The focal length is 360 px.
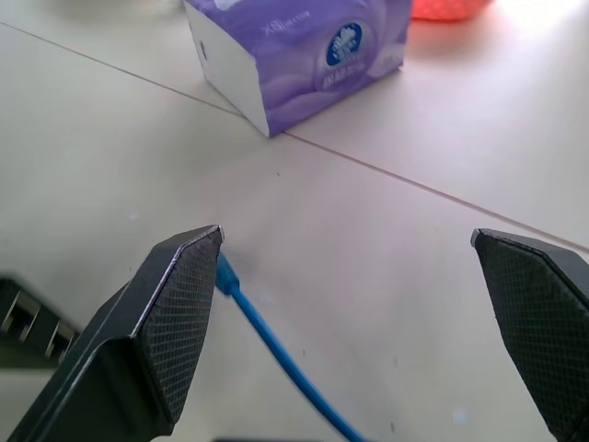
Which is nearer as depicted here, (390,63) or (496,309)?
(496,309)

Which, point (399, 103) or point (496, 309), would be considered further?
point (399, 103)

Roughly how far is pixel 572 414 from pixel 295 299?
0.365ft

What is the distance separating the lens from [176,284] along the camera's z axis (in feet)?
0.230

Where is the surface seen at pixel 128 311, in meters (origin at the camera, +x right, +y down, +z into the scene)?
(-0.028, 0.016, 0.062)

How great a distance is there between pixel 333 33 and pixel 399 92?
0.064m

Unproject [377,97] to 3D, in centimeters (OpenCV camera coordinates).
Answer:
(6.1, -8.6, 25.2)

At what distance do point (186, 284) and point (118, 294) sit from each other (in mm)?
13

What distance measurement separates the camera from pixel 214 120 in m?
0.255

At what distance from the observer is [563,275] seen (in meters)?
0.068

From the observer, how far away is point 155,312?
0.063 m

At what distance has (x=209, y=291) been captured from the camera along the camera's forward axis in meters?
0.088

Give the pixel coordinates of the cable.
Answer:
[275, 354]

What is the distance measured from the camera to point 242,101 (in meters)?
0.247

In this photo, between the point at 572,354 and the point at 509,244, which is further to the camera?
the point at 509,244

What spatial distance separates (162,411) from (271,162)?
0.176m

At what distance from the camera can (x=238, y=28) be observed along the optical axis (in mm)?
209

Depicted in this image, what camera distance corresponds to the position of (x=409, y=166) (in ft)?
0.697
